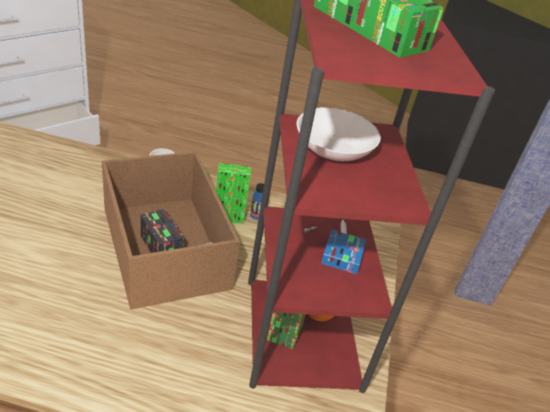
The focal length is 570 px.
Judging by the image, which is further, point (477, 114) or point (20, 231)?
point (20, 231)

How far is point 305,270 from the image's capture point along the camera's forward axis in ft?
3.903

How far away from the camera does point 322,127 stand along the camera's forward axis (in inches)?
44.50

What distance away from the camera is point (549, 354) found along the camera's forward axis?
2.282m

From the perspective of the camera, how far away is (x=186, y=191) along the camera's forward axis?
1.695 meters

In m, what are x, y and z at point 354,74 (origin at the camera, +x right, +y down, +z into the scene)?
(0.110, -0.182, 0.794)

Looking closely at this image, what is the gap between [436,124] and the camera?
3.006m

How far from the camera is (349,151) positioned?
1.095 meters

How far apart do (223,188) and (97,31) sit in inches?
111.59

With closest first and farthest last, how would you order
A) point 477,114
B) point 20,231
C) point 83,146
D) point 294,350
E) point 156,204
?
point 477,114 < point 294,350 < point 20,231 < point 156,204 < point 83,146

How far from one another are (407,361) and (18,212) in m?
1.450

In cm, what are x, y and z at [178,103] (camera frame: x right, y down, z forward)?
(-56.5, -60.1, 336.2)

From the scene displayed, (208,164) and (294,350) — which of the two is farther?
(208,164)

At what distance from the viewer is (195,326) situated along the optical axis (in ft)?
4.478

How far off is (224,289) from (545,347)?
5.003ft

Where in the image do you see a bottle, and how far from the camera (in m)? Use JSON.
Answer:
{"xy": [256, 201], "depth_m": 1.653}

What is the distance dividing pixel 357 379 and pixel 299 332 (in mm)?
169

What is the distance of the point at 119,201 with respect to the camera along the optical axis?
1.627 meters
